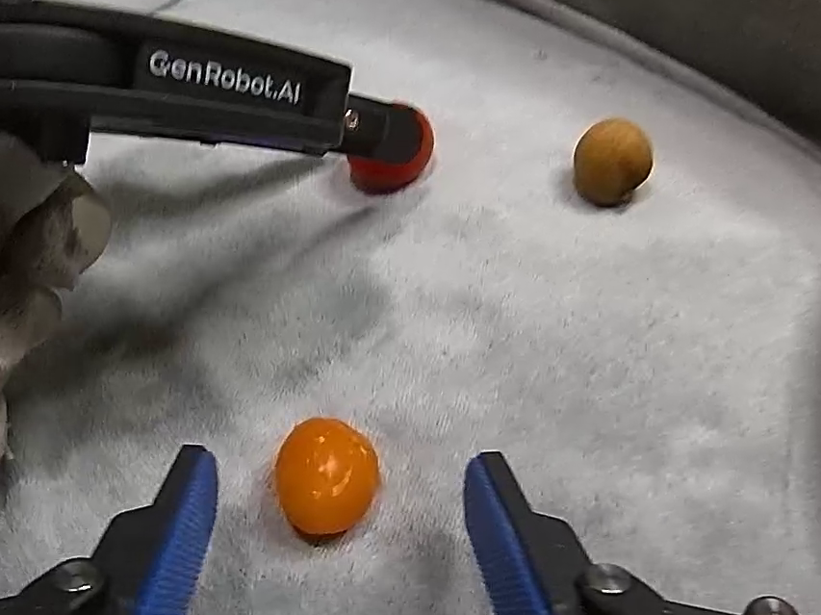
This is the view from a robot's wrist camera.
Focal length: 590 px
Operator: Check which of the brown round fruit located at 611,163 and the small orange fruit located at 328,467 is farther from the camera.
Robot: The brown round fruit.
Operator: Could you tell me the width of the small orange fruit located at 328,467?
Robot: Approx. 2.6 cm.
